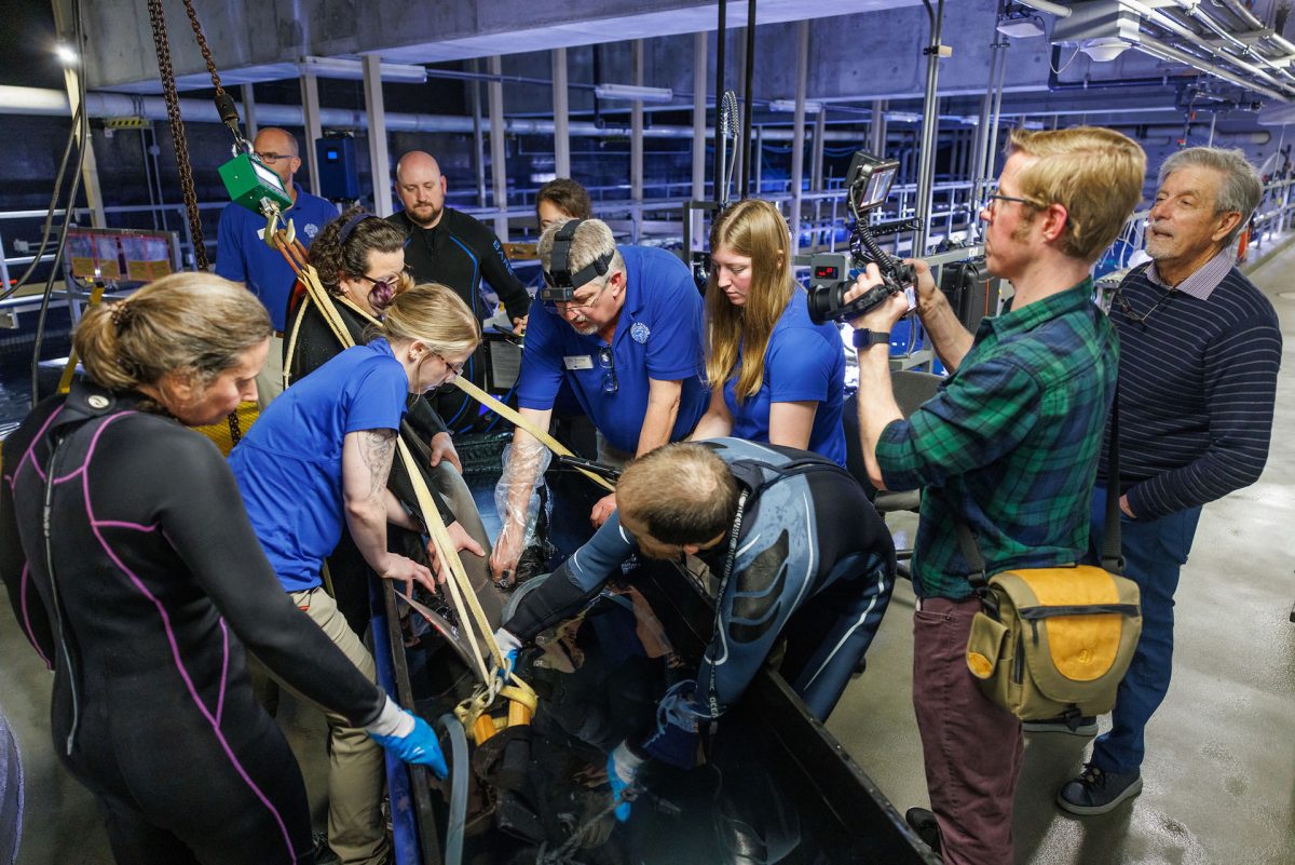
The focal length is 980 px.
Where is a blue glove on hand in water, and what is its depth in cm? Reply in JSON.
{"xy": [408, 739], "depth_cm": 153.2}
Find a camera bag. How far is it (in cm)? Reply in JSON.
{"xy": [1055, 625], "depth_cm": 150.7}
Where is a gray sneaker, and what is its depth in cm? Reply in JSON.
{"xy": [1099, 792], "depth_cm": 226.9}
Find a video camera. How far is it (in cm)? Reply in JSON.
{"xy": [861, 251], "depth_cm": 186.0}
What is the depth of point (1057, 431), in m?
1.461
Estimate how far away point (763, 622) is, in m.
1.545
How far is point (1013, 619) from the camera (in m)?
1.501
